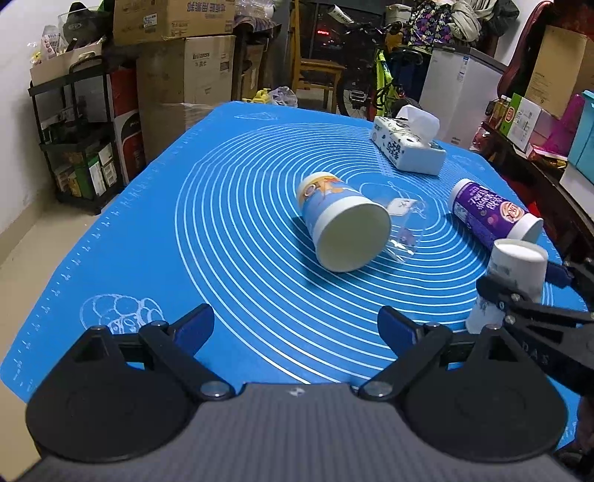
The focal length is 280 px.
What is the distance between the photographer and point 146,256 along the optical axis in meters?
0.223

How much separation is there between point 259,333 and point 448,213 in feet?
0.992

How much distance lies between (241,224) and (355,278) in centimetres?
12.1

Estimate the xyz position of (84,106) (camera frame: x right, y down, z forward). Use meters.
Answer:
(-0.871, -0.553, 0.774)

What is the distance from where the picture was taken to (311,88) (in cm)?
251.9

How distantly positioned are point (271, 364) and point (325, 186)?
153 millimetres

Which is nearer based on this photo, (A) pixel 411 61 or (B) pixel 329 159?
(B) pixel 329 159

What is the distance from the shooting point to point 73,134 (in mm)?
701

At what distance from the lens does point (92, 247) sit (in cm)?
21.8

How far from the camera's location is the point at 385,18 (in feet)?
6.813

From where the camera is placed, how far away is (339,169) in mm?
386

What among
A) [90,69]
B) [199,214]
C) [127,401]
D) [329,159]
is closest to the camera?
[127,401]

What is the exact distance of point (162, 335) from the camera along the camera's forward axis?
0.084m

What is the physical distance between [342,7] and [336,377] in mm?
3248

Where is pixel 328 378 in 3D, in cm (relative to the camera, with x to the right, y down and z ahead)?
(2.0, 9.1, 16.9)

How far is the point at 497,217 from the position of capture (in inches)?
10.07

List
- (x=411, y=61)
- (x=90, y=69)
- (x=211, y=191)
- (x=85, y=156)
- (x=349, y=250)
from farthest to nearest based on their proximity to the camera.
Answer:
1. (x=411, y=61)
2. (x=85, y=156)
3. (x=90, y=69)
4. (x=211, y=191)
5. (x=349, y=250)

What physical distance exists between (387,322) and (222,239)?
174 millimetres

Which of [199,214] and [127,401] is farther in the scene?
[199,214]

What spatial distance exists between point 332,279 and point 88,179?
1032 mm

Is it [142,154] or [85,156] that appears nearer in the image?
[85,156]

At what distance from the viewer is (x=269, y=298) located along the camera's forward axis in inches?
8.33

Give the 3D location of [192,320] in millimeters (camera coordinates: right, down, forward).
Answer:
(-48, 35, 116)
